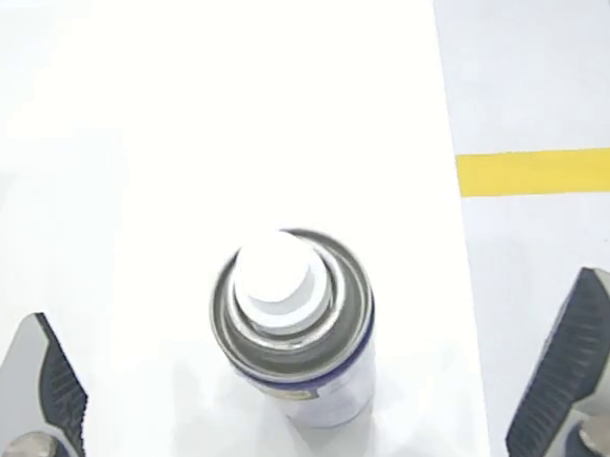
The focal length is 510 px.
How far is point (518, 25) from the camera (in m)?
1.112
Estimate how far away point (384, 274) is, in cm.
23.5
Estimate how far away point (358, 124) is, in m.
0.267
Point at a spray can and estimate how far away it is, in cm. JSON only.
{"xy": [293, 302], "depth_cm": 11.8}
